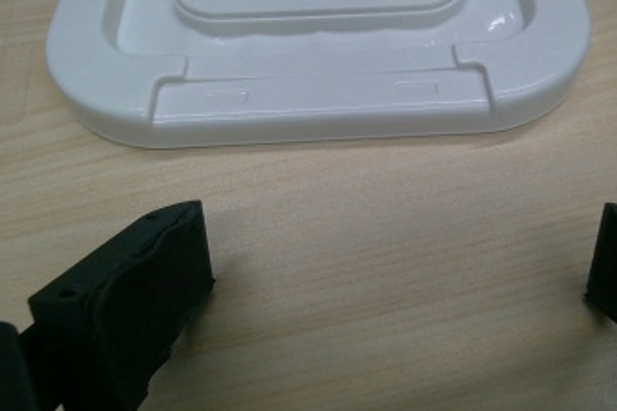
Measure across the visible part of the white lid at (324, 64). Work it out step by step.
Real size ~ 15.5 cm
Opposite edges: (47, 64), (579, 64)
Apparent size = 579 - 47 = 532 px
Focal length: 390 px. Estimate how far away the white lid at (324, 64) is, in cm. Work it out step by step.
Depth = focal length * real size / apparent size = 390 * 15.5 / 532 = 11.4 cm
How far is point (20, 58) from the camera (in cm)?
13.3
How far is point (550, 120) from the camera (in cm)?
12.1
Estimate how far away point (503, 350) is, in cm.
9.2
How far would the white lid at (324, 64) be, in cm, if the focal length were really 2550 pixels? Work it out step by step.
Depth = focal length * real size / apparent size = 2550 * 15.5 / 532 = 74.3 cm
